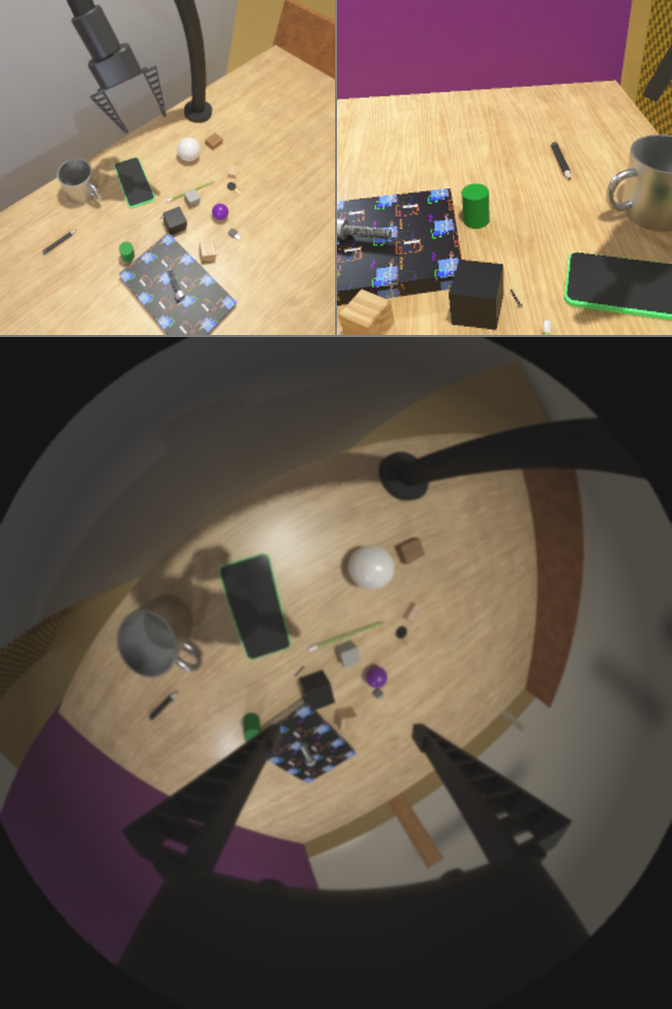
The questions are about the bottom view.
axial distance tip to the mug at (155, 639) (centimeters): 14
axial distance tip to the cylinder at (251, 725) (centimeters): 22
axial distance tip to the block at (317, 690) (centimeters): 23
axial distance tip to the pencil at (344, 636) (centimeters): 26
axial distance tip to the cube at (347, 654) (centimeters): 24
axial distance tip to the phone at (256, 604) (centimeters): 18
